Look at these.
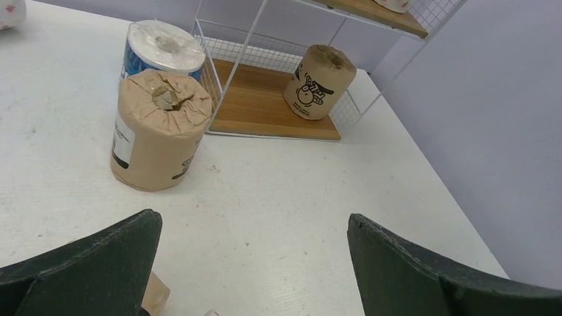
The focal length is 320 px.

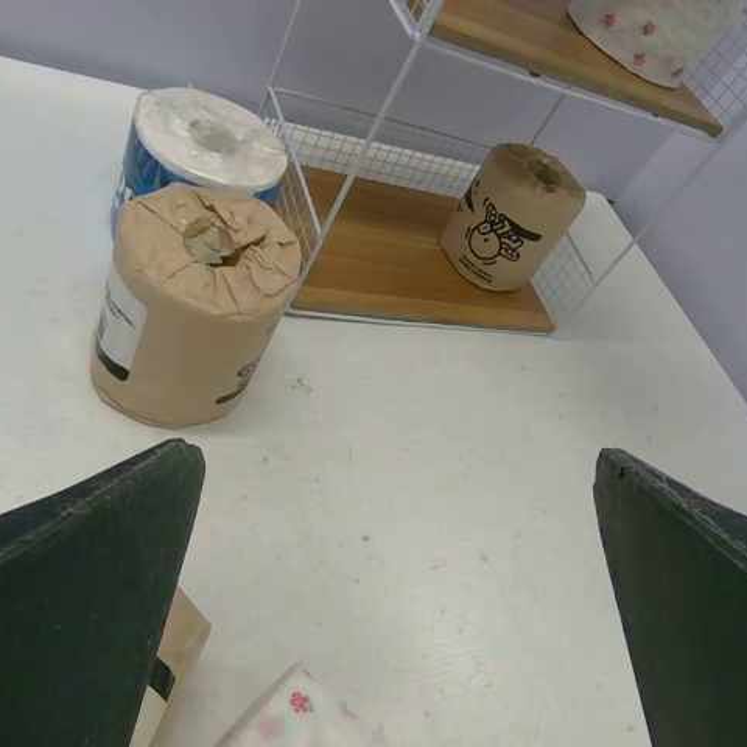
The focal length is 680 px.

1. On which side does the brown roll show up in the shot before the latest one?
left
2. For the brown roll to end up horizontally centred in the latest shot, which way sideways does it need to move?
left
